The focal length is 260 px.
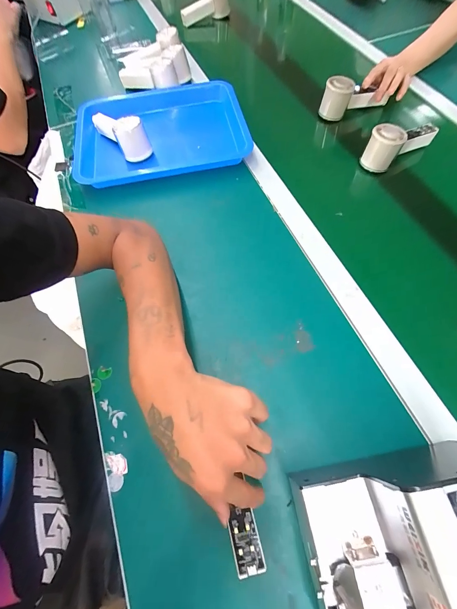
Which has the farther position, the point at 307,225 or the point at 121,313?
the point at 307,225

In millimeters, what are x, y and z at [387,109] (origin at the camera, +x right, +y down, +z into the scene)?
(361, -441, 598)

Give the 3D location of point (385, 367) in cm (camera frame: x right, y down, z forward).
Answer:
(20.0, 8.0, 33.7)

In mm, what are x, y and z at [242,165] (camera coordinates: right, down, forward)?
(26, -266, 505)

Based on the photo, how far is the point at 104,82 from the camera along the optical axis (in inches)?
32.67

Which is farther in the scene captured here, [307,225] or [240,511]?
[307,225]

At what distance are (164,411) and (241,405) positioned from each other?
0.065 m

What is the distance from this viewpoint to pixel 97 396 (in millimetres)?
335

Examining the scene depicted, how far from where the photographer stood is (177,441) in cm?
21.2

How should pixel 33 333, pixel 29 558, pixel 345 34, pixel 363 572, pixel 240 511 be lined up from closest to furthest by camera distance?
1. pixel 363 572
2. pixel 240 511
3. pixel 29 558
4. pixel 345 34
5. pixel 33 333

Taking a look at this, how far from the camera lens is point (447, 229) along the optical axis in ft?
1.389

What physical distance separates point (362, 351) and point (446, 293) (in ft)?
0.739

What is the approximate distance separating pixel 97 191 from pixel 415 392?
0.617 meters

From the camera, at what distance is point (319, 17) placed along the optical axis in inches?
31.21

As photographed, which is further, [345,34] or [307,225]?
[345,34]

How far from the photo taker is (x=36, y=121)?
2.574 ft

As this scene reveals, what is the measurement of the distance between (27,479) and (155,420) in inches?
8.85

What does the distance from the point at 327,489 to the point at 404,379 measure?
18.4cm

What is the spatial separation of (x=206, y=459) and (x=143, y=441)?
0.140 metres

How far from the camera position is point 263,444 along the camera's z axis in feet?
0.788

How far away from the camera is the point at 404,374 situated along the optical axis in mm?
330

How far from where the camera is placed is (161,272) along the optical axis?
31.0cm

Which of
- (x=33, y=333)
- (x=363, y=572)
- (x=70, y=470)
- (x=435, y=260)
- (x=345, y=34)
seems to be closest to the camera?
(x=363, y=572)
